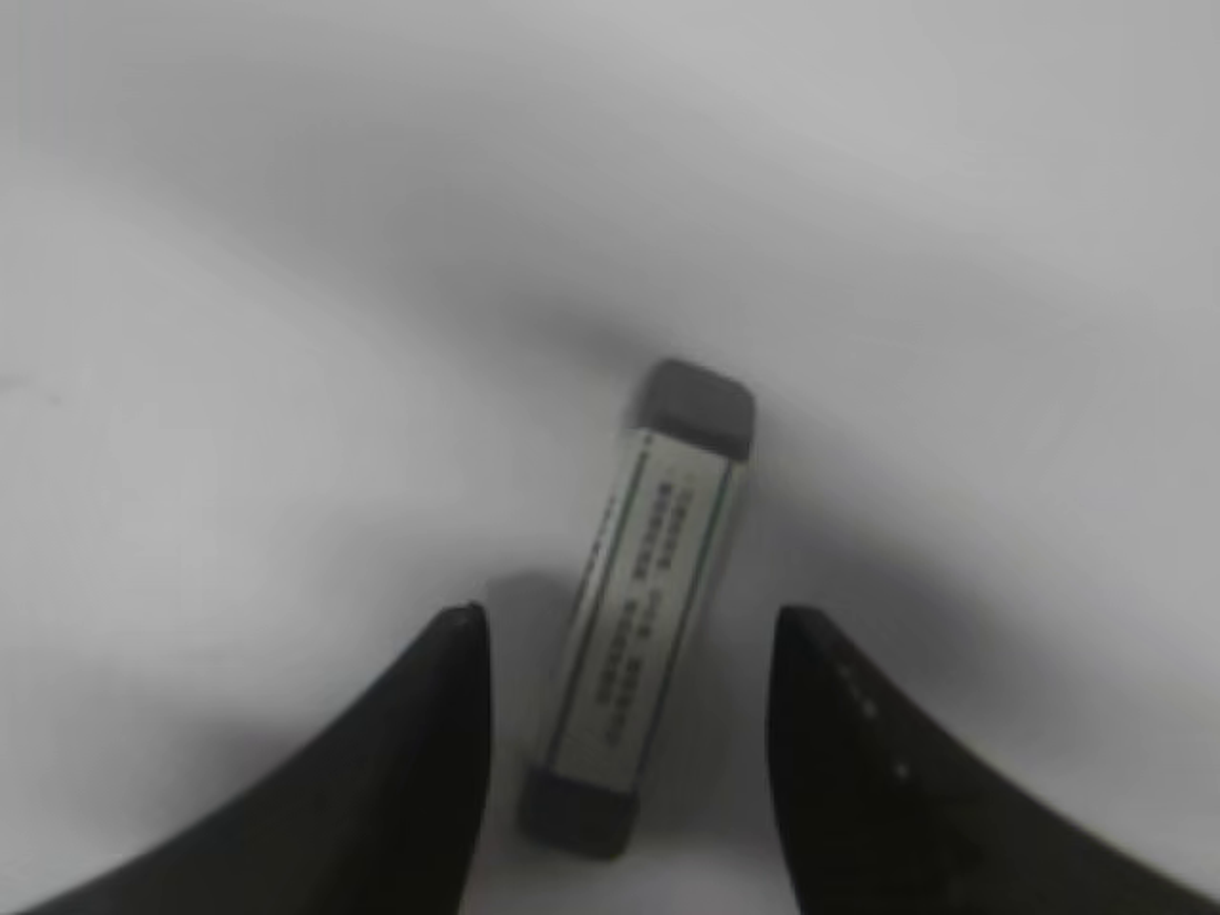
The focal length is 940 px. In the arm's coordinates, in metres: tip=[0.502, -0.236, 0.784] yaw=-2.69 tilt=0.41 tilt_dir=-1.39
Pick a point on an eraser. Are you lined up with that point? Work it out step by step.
Eraser: at (645, 607)
Going straight down, the gripper lands at: (625, 665)
Offset right in the image ≈ 0.003 m
Offset up in the image ≈ 0.008 m
Image right, in the arm's axes = (cos(yaw), sin(yaw)) = (cos(-2.69), sin(-2.69)) = (-0.900, -0.436)
Image up, in the arm's axes = (-sin(yaw), cos(yaw)) = (0.436, -0.900)
Move = offset right × image right + offset up × image up = 0.003 × (-0.900, -0.436) + 0.008 × (0.436, -0.900) = (0.001, -0.009) m
Target = tip + move = (0.502, -0.236) + (0.001, -0.009) = (0.503, -0.245) m
Length of the move = √(0.001² + (-0.009)²) = 0.009 m
Lined up (within 0.02 m)? 0.009 < 0.02, so yes
